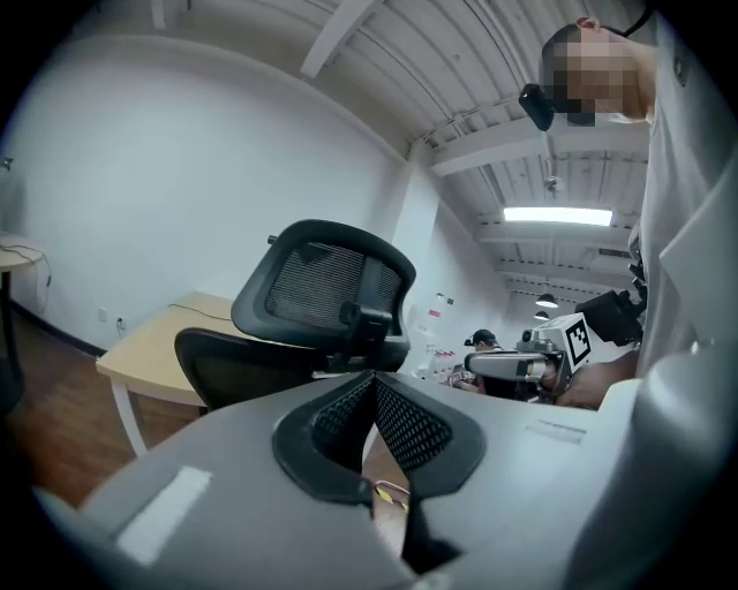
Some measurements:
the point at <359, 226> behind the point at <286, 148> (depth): 52.3 centimetres
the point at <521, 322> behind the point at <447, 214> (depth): 182.1 centimetres
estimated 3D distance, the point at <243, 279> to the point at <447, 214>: 259.7 centimetres
